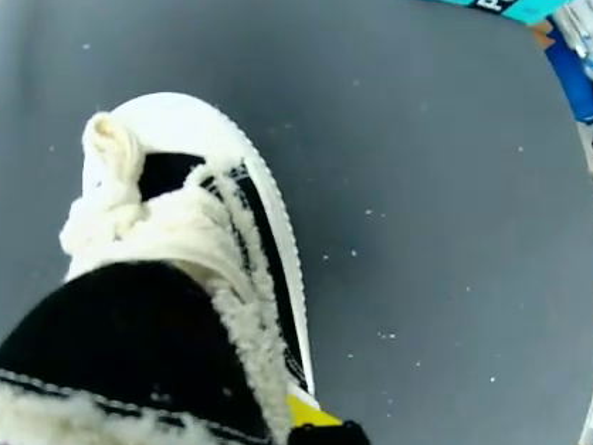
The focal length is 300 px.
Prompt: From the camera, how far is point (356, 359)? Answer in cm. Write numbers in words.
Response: seventeen centimetres

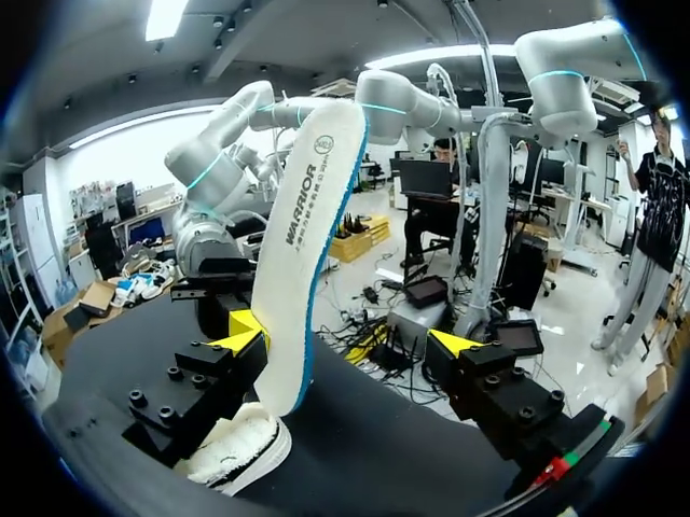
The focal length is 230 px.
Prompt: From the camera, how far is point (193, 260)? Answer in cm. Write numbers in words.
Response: twenty-four centimetres

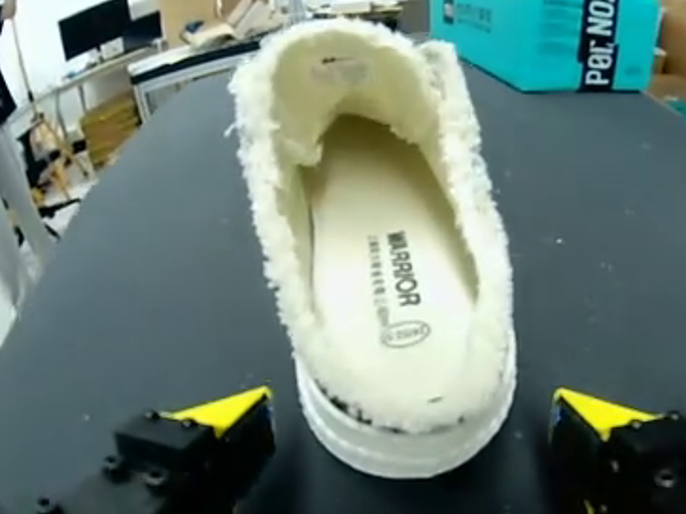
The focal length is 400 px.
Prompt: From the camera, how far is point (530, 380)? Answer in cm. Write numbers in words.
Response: fourteen centimetres

